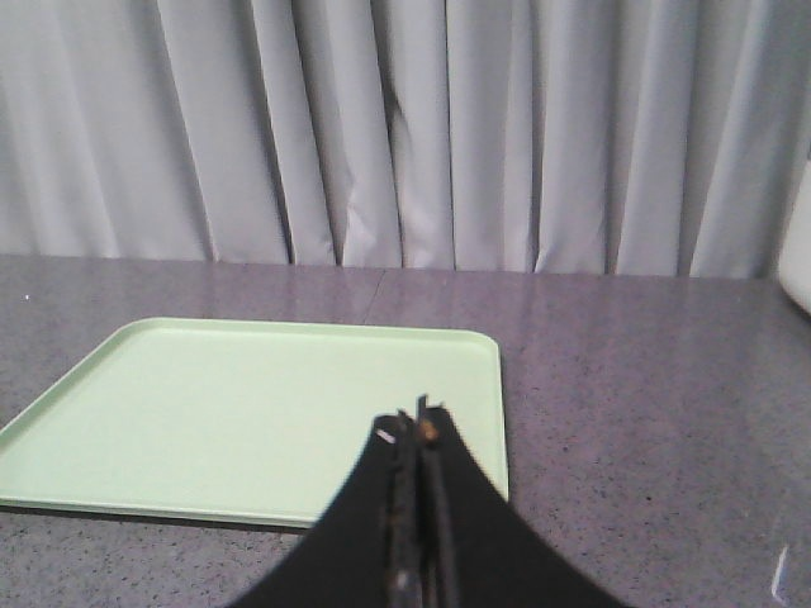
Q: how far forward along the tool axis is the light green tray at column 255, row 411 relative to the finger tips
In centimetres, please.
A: about 34.2 centimetres
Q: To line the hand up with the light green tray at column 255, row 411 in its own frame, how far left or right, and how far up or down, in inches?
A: 4.9 inches left / 7.9 inches down
